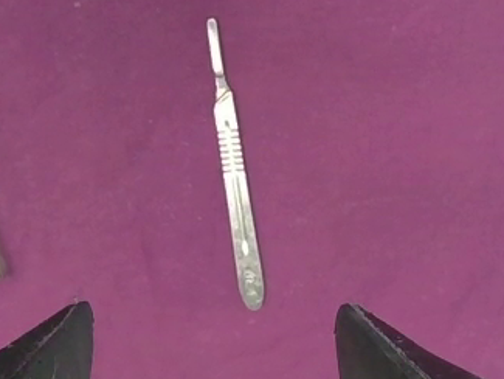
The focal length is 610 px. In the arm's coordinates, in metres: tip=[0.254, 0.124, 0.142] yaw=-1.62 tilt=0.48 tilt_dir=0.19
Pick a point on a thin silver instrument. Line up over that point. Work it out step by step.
Thin silver instrument: at (225, 114)
Going straight down, the gripper lands at: (251, 166)
Offset right in the image ≈ -0.012 m
Offset up in the image ≈ 0.023 m
Image right, in the arm's axes = (cos(yaw), sin(yaw)) = (cos(-1.62), sin(-1.62)) = (-0.049, -0.999)
Image up, in the arm's axes = (-sin(yaw), cos(yaw)) = (0.999, -0.049)
Move = offset right · image right + offset up · image up = -0.012 · (-0.049, -0.999) + 0.023 · (0.999, -0.049) = (0.024, 0.011) m
Target = tip + move = (0.254, 0.124) + (0.024, 0.011) = (0.278, 0.135) m
Distance to move = √(0.024² + 0.011²) = 0.026 m
Lined up before moving (within 0.02 m)? 0.026 ≥ 0.02, so no
